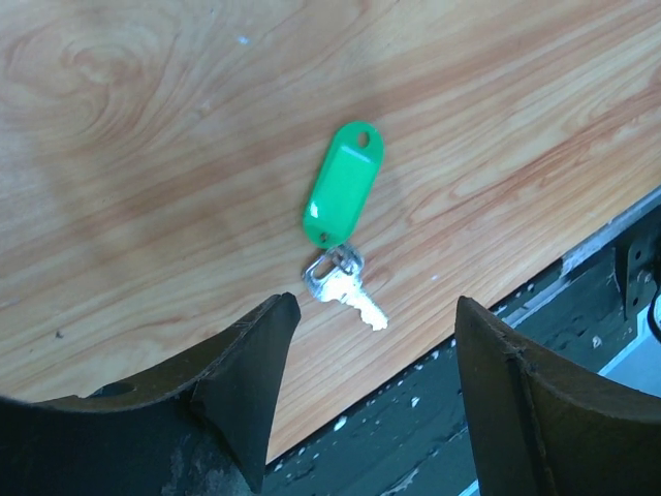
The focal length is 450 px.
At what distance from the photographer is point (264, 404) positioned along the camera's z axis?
11.5 cm

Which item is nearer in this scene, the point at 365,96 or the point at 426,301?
the point at 365,96

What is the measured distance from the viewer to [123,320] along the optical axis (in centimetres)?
15.1

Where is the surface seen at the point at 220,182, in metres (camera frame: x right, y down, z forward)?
(-0.035, -0.021, 0.150)

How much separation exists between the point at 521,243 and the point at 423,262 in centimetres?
6.5

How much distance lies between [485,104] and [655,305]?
0.23 meters

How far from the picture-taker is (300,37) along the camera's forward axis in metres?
0.14

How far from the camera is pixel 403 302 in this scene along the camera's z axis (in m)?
0.20

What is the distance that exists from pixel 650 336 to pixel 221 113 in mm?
368

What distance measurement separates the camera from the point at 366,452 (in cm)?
22.5

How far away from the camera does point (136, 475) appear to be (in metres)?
0.06

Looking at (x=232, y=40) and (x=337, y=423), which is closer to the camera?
(x=232, y=40)

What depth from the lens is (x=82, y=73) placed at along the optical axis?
4.91 inches

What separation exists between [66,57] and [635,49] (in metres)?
0.26

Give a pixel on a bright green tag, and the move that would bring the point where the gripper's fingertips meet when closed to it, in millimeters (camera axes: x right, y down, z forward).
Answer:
[342,186], offset (-9, -42, 17)

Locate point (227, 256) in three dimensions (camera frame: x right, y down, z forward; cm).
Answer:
(-3.5, 0.3, 16.0)

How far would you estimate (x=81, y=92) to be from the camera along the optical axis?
0.13m

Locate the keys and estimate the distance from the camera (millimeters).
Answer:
[344, 286], 184 millimeters

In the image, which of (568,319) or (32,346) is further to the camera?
(568,319)
